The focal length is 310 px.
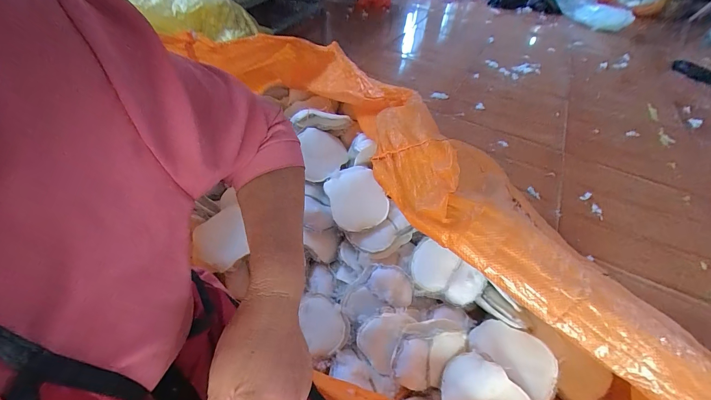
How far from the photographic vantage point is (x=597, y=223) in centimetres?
113.5

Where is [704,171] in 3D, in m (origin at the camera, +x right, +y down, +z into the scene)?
(1.545, -0.126, 1.385)

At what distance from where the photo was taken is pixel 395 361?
25.77 inches

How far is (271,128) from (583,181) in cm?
138.8

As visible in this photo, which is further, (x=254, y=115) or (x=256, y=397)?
(x=254, y=115)

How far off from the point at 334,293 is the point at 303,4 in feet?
6.468

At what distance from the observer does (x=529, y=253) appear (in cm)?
35.9

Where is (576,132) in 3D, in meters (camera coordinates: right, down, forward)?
(1.061, -0.325, 1.504)

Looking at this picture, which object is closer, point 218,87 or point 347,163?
point 218,87

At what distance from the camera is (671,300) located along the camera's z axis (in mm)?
925

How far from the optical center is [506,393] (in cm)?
59.1

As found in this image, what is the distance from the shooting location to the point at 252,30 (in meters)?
1.514

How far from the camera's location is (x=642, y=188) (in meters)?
1.301

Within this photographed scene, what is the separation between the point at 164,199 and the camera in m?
0.237

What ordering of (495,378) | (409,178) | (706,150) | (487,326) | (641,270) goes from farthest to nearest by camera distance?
1. (706,150)
2. (641,270)
3. (487,326)
4. (495,378)
5. (409,178)

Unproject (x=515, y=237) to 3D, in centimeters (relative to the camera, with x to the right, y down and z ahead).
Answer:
(18.7, 4.4, 36.5)

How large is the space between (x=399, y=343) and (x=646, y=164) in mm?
1516

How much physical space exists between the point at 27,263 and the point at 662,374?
1.747ft

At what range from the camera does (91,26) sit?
0.585 ft

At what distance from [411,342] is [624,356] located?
38.0 centimetres

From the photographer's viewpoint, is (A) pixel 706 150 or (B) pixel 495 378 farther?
(A) pixel 706 150

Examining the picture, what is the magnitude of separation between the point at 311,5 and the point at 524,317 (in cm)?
219.0

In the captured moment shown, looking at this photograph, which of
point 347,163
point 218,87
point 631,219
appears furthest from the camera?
point 631,219
